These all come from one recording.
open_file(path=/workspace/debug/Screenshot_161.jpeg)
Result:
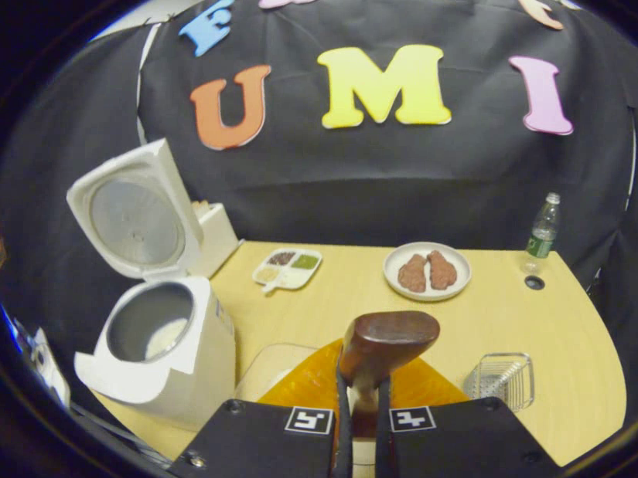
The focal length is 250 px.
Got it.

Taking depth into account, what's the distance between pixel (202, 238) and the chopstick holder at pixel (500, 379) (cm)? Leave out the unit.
51.8
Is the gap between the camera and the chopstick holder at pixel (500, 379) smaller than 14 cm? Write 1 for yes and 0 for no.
0
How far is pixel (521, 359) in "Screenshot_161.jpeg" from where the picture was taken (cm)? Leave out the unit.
25.7
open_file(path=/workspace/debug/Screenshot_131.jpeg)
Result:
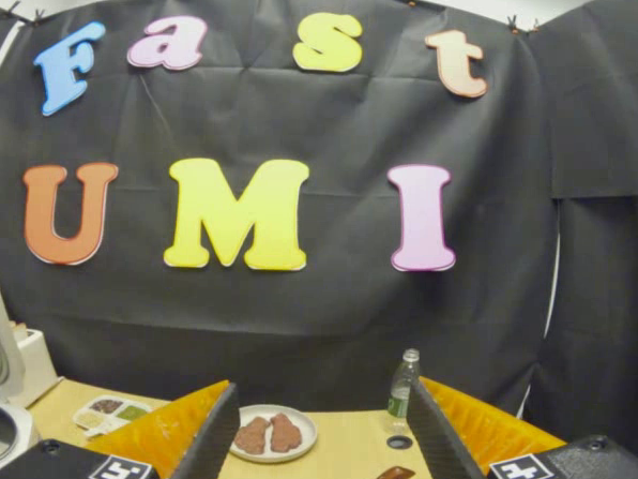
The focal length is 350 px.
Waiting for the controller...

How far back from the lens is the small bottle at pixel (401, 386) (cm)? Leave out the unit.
60.5
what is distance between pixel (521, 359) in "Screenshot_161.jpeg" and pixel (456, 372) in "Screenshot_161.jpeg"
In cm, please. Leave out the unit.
12.3
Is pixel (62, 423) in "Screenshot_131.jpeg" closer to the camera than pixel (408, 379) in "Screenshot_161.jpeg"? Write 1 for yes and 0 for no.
0
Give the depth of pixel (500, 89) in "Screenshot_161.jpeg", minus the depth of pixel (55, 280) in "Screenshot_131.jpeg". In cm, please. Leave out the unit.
-29.4
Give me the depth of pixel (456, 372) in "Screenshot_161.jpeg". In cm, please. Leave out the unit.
28.8
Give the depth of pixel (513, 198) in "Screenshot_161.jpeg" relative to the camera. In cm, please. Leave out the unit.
55.9
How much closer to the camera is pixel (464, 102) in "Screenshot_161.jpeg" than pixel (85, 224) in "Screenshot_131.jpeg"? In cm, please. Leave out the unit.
24.7
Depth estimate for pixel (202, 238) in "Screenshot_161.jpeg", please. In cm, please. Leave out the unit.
36.2
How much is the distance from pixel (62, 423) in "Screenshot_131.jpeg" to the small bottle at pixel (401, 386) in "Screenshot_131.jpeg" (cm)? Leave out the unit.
74.0
